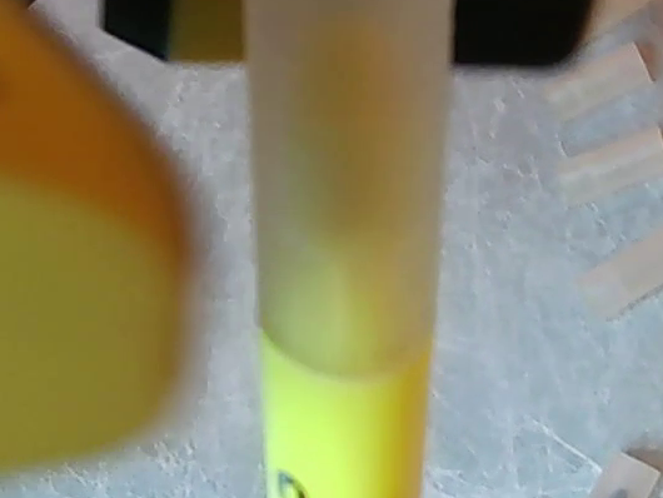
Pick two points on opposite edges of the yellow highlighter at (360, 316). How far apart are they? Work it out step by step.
Real size ≈ 1.3 cm
Edge pixels: (259, 316), (433, 316)
Size in the image = 433 - 259 = 174 px
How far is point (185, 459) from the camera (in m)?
0.295
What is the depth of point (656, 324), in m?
0.230
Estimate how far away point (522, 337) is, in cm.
25.2
